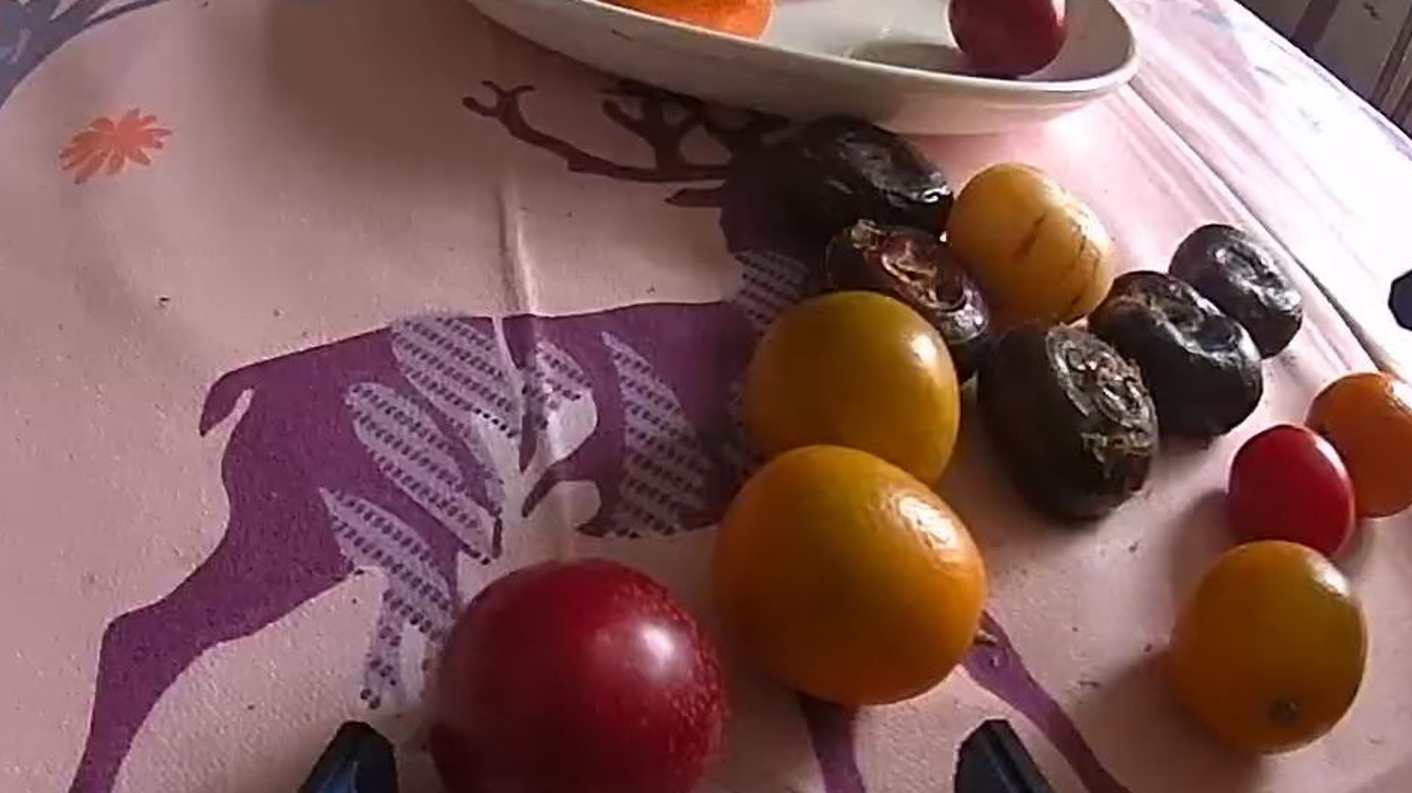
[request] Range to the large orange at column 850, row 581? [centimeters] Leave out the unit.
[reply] 12.1
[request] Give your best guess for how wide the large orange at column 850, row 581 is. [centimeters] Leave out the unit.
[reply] 4.0
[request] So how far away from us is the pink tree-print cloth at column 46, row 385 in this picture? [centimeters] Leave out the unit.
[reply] 15.5
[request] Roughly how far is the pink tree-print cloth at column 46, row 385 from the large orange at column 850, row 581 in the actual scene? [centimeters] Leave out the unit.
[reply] 15.7
